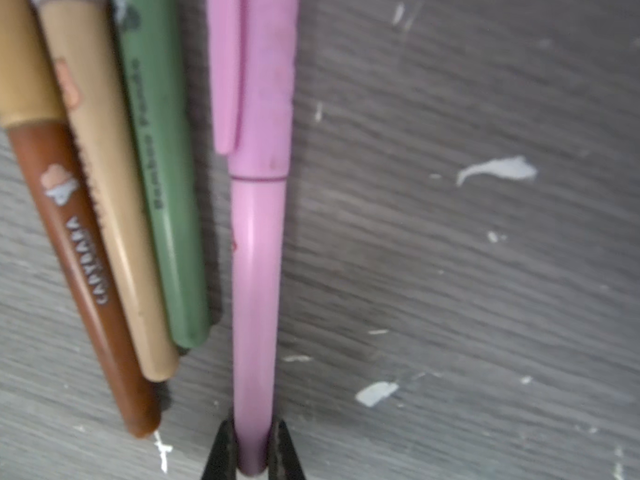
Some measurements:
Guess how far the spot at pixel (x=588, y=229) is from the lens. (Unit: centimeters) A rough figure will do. ~8 centimeters.
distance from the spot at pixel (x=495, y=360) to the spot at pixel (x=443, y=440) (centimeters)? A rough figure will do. ~3 centimeters.
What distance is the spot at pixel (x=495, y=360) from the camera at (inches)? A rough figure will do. ~4 inches.
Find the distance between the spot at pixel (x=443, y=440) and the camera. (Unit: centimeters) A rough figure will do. ~10 centimeters.
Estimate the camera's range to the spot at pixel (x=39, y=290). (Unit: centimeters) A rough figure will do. ~7 centimeters.
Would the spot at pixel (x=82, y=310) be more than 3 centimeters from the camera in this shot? Yep.
